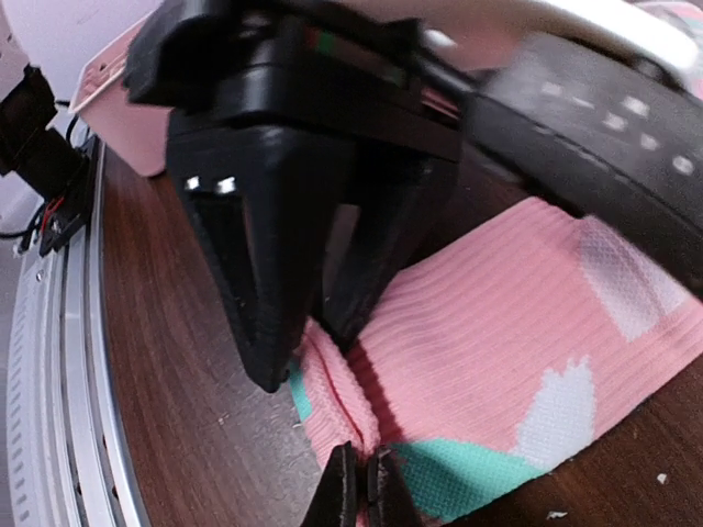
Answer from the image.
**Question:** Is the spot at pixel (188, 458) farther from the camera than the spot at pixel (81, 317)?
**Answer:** No.

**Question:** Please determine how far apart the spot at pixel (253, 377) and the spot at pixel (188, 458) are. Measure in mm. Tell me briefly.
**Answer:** Somewhere around 59 millimetres.

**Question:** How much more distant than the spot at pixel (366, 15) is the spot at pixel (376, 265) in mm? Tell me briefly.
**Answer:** By about 36 millimetres.

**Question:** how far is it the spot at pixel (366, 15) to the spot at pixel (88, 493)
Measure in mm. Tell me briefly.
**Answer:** The distance is about 222 millimetres.

